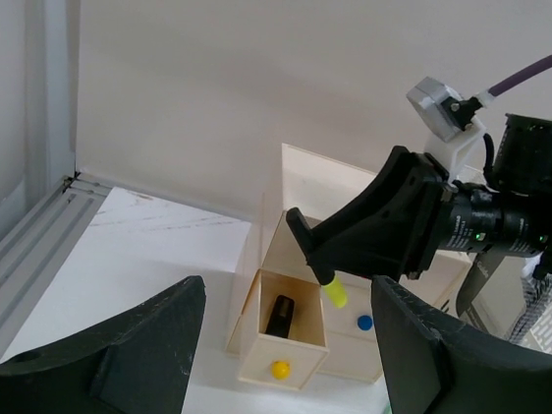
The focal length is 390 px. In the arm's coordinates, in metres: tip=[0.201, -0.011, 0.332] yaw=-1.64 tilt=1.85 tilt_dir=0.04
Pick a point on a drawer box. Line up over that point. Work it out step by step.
Drawer box: pixel (303, 351)
Going straight down, the gripper lands: below the image
Gap right in the image ≈ 0.077 m
Gap up in the image ≈ 0.134 m
Image right, in the arm's axes = (cos(yaw), sin(yaw)) = (cos(-1.64), sin(-1.64)) = (-0.069, -0.998)
Image up, in the arm's axes = (-sin(yaw), cos(yaw)) = (0.998, -0.069)
Move = gap right × image right + gap up × image up = 0.077 × (-0.069, -0.998) + 0.134 × (0.998, -0.069) = (0.128, -0.086) m
Goal = tip + move = (0.201, -0.011) + (0.128, -0.086) = (0.329, -0.097) m
Length of the move = √(0.128² + (-0.086)²) = 0.154 m
Lined up before the move (within 0.02 m)? 0.154 ≥ 0.02, so no
